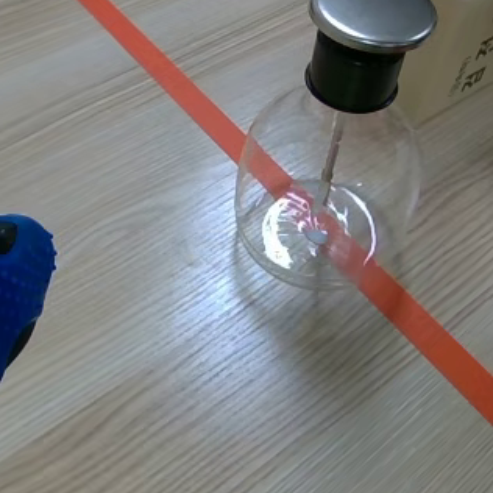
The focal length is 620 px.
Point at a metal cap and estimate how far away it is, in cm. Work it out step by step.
Location: (373, 13)
Edges: (309, 12), (434, 12)
Apparent size = 434 - 309 = 125 px
Physical size ~ 4.8 cm
Depth = focal length * physical size / apparent size = 620 * 4.8 / 125 = 23.8 cm
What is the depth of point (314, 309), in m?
0.329
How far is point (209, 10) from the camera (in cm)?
47.3
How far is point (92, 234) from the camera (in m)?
0.351
